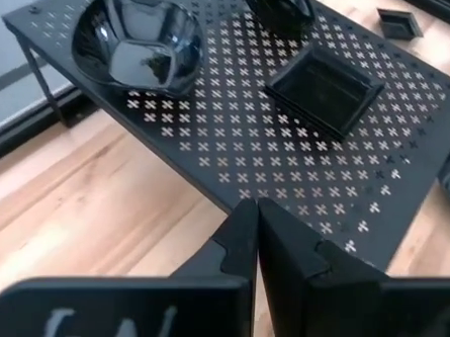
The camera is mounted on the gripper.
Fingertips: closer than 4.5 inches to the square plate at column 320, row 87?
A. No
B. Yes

A. No

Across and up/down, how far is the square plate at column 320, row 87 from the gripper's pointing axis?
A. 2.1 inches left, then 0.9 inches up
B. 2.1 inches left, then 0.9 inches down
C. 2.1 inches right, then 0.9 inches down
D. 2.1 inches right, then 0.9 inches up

D. 2.1 inches right, then 0.9 inches up

